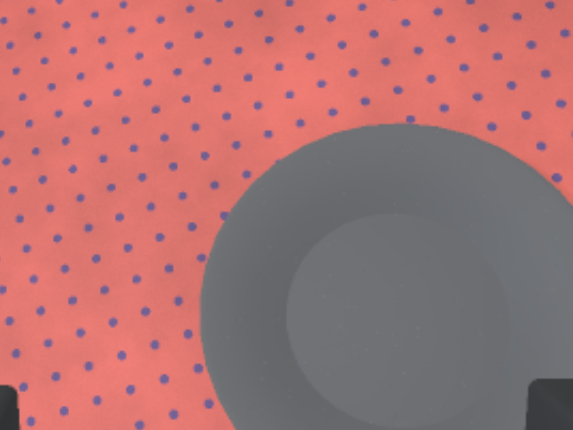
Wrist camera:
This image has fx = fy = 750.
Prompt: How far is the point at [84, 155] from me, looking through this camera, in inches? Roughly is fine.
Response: 13 in

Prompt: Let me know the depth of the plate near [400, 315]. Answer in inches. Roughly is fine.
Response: 12 in

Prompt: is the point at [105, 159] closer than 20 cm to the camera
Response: no

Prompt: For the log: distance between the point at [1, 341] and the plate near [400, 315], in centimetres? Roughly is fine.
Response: 17 cm

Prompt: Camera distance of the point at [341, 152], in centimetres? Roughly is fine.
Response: 32 cm

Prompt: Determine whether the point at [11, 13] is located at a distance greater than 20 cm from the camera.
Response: yes

